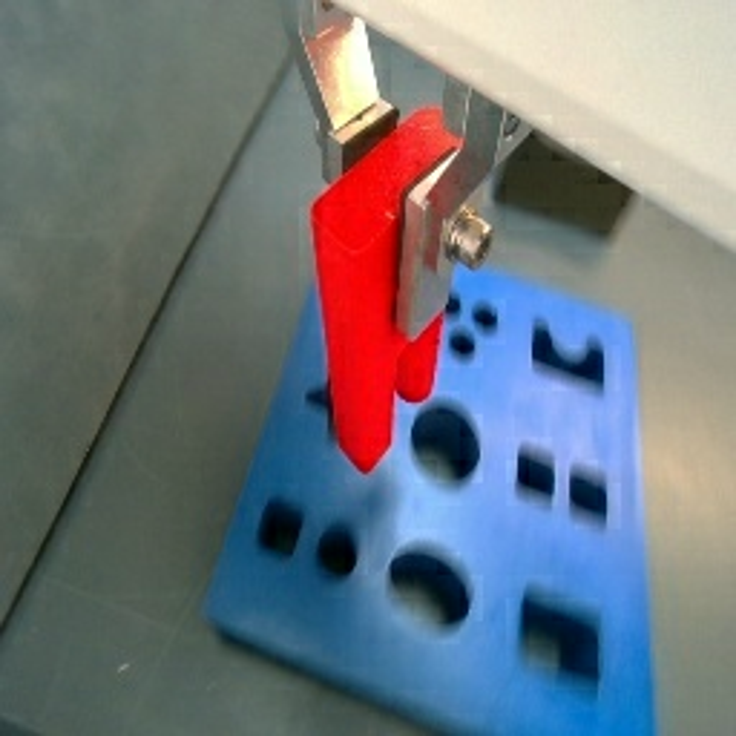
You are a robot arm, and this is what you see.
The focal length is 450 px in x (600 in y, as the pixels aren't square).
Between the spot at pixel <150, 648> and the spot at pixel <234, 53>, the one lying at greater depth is the spot at pixel <234, 53>.
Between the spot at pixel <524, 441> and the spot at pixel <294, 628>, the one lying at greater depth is the spot at pixel <524, 441>.
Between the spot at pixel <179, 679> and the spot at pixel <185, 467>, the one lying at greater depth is the spot at pixel <185, 467>.
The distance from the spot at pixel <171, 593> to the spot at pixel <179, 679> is 3.8 cm.
